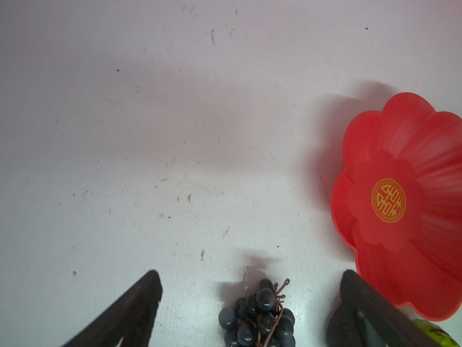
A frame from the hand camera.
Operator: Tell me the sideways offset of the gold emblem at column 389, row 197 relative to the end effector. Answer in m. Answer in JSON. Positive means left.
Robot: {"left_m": -0.207}
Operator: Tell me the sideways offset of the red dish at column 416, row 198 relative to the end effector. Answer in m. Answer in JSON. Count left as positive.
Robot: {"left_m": -0.255}
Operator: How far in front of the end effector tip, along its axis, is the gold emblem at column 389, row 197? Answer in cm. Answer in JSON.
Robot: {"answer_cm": 17.6}
